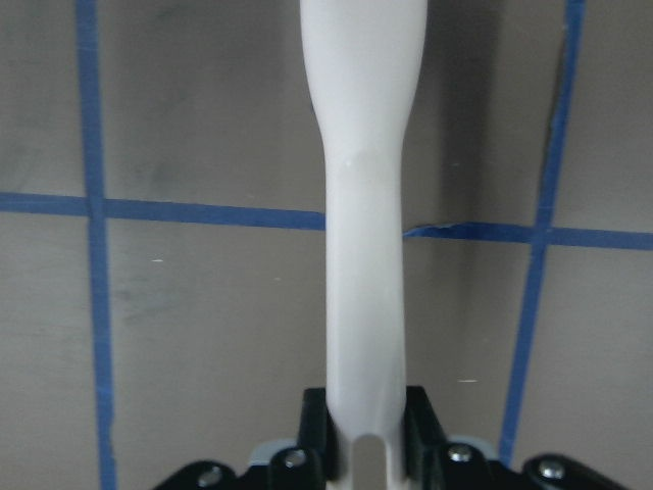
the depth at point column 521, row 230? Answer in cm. approximately 25.7 cm
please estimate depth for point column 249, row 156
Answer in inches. approximately 9.5 in
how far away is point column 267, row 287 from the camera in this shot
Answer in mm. approximately 257 mm
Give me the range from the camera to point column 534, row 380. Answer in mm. approximately 279 mm
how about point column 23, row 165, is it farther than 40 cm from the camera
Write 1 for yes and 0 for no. 0
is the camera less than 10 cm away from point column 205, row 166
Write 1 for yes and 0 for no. 0
